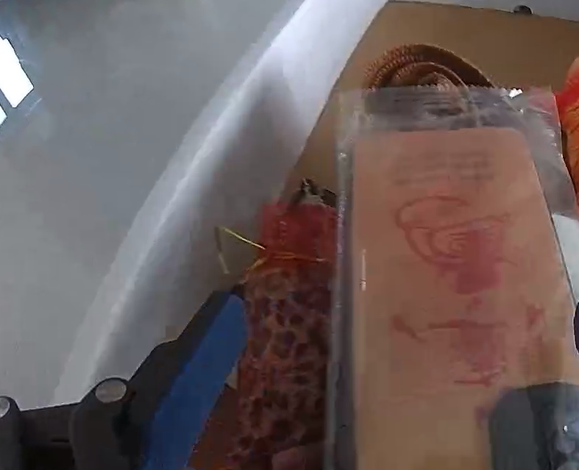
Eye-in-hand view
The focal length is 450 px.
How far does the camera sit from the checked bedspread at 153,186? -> Not in view.
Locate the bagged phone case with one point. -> 460,329
